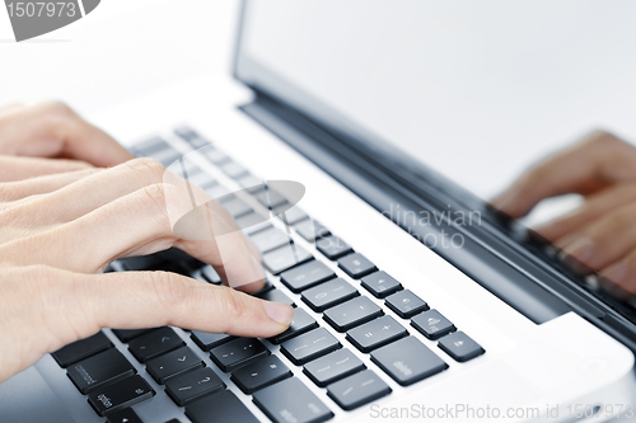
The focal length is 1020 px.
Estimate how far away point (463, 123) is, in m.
0.40
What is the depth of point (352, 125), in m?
0.45
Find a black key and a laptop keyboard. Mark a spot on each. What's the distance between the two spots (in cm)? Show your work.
Black key: pixel (407, 361), depth: about 33.1 cm
Laptop keyboard: pixel (281, 348), depth: about 34.5 cm
Gap across the image: about 4.1 cm
Depth gap = 34.5 - 33.1 = 1.4 cm
Total distance = sqrt(gap across the image^2 + depth gap^2) = sqrt(4.1^2 + 1.4^2) = 4.3 cm
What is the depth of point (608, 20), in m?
0.34
